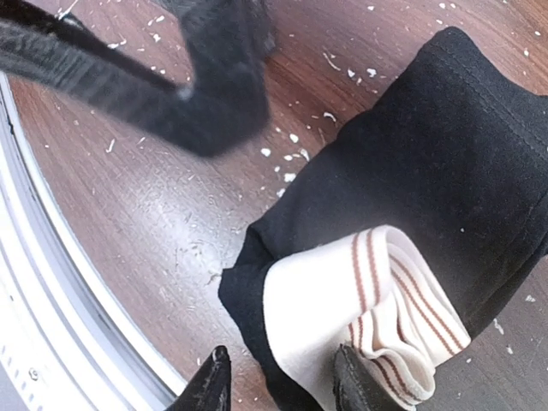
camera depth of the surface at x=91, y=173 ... 13.8 cm.
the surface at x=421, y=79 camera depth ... 10.9 cm.
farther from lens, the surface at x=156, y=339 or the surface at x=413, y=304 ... The surface at x=156, y=339.
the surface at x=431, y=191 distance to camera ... 10.4 cm.
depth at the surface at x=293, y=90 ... 12.3 cm.
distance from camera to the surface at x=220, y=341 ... 11.6 cm.
